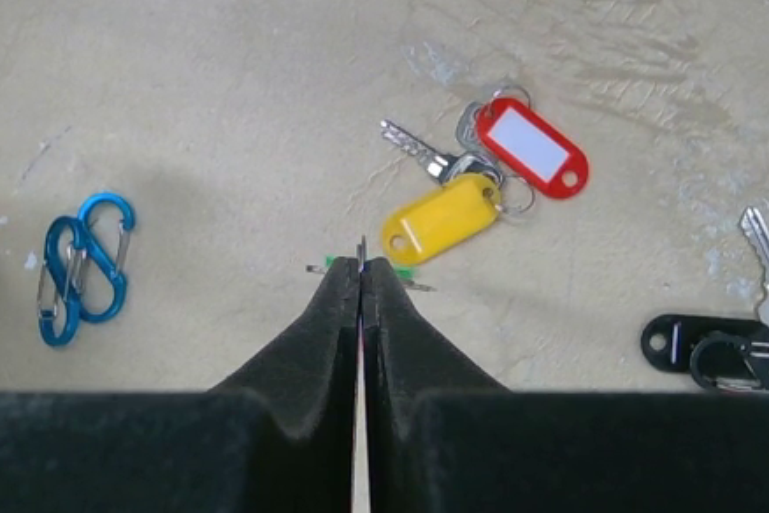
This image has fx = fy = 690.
The span of the yellow-tagged key seen at (462, 208) along its longest direction is 5.0 centimeters.
From the lens, the yellow-tagged key seen at (462, 208) is about 26.3 centimeters away.
The yellow-tagged key seen at (462, 208) has a width of 2.1 centimeters.
